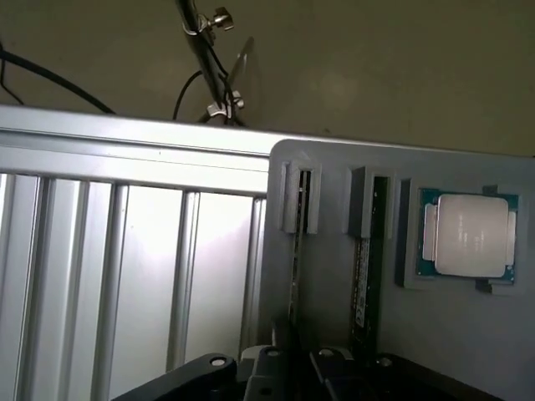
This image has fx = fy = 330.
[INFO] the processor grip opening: 5.2 centimetres
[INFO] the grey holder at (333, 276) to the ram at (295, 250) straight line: 2.7 centimetres
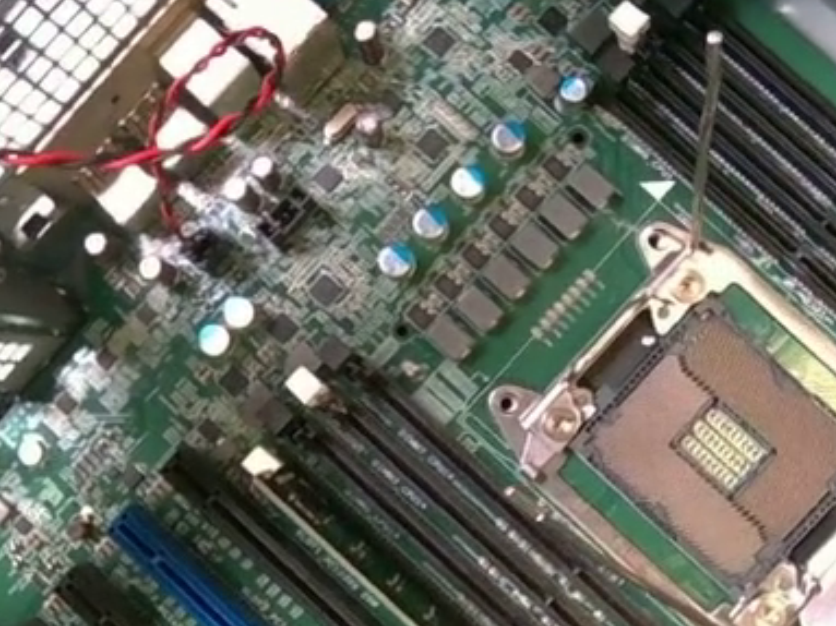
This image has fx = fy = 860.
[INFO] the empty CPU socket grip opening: 6.8 centimetres
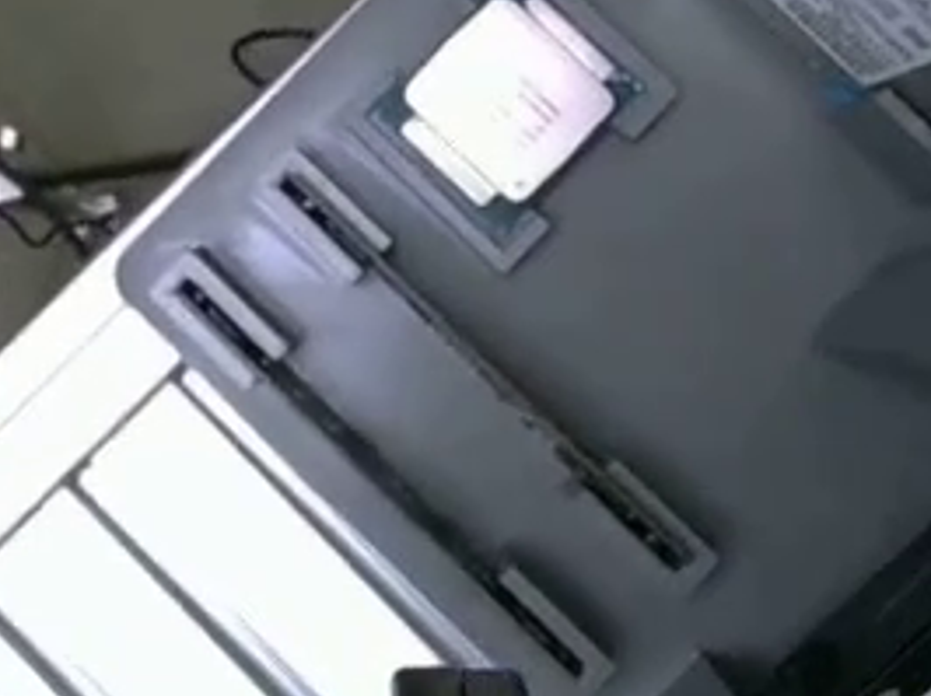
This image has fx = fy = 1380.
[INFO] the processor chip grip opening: 4.4 centimetres
